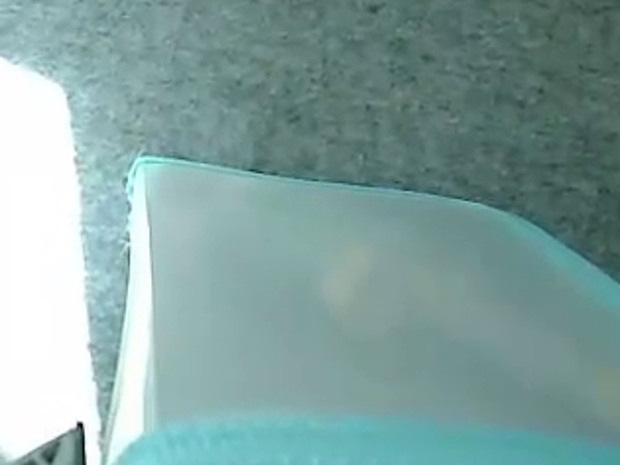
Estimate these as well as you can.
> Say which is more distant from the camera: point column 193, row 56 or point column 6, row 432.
point column 193, row 56
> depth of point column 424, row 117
30.9 cm
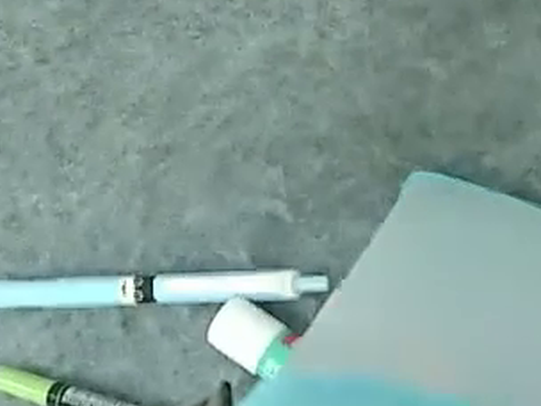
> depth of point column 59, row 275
30.5 cm
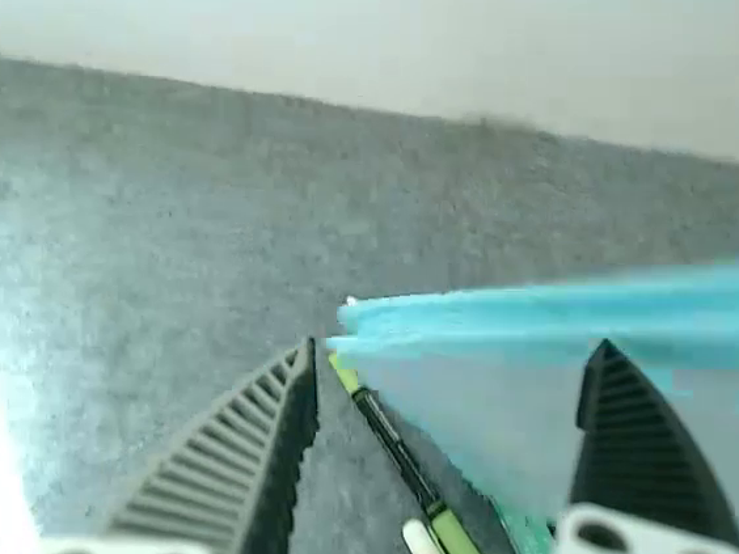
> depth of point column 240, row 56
44.1 cm
